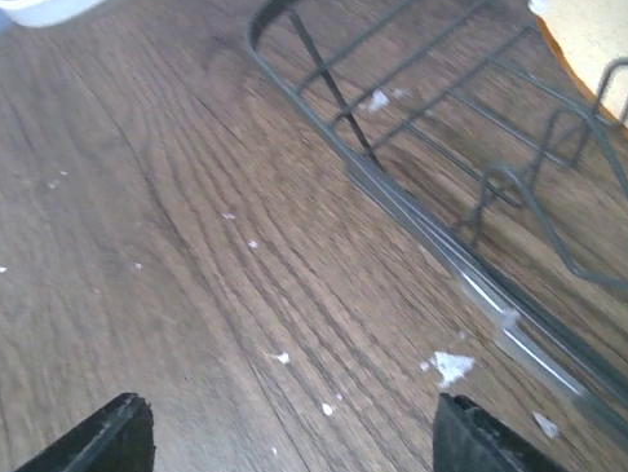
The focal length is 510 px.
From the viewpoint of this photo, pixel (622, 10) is 21 centimetres away.
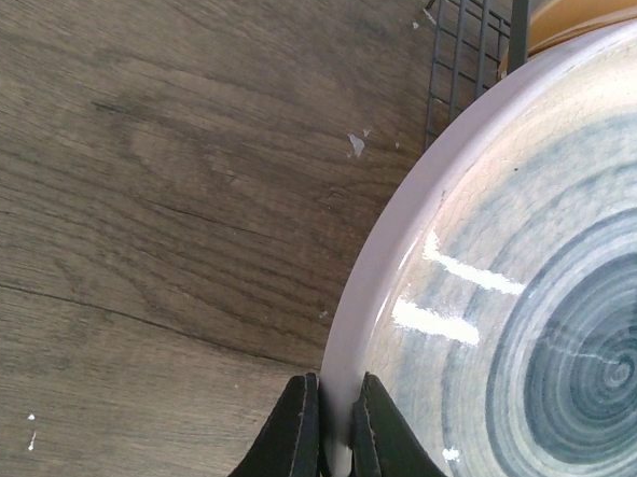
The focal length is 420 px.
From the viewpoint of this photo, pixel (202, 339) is 22 centimetres away.
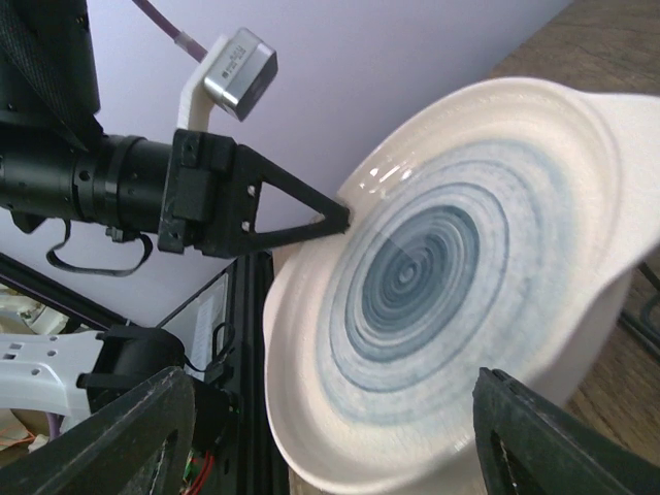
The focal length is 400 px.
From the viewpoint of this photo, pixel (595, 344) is 10 centimetres away.
